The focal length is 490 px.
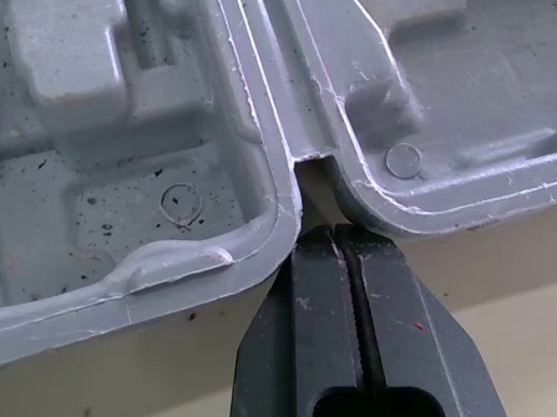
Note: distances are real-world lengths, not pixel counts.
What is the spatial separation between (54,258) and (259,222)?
0.129ft

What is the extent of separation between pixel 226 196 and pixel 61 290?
36 mm

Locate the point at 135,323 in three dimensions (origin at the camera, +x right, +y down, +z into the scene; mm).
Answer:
(-21, 17, 74)

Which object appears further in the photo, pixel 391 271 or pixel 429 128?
pixel 429 128

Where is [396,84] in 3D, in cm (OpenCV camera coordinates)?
(2.3, -2.5, 9.5)

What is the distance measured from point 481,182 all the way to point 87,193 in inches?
2.83

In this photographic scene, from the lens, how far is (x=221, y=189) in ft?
0.334

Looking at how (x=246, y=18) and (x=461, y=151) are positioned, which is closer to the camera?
(x=246, y=18)

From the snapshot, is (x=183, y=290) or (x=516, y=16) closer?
(x=183, y=290)

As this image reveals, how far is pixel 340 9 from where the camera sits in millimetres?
95

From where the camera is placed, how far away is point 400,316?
0.065 meters

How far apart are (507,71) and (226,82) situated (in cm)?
7.3

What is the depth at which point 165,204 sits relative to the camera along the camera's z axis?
0.332 ft

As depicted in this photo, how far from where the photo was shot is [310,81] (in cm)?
8.6

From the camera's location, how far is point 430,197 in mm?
84

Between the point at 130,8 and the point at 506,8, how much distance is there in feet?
0.298

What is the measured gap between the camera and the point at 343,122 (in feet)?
0.281

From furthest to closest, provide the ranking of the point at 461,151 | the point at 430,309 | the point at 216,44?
the point at 461,151
the point at 216,44
the point at 430,309

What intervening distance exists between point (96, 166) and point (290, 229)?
0.040 m

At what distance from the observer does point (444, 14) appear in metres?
0.112

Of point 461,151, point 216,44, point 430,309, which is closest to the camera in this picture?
point 430,309

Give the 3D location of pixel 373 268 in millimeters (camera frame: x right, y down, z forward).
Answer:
(14, 9, 73)

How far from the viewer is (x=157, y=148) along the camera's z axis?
10.3cm
